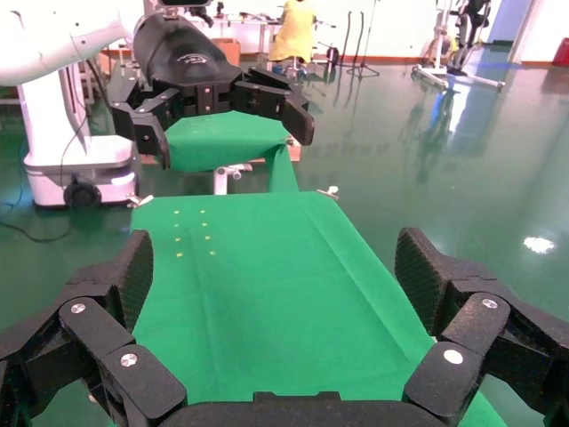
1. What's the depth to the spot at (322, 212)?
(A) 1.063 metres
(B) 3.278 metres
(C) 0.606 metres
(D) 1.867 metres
(A)
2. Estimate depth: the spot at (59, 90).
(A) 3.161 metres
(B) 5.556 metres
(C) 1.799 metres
(C)
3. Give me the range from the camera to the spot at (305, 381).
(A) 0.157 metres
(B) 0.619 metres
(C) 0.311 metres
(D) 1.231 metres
(B)
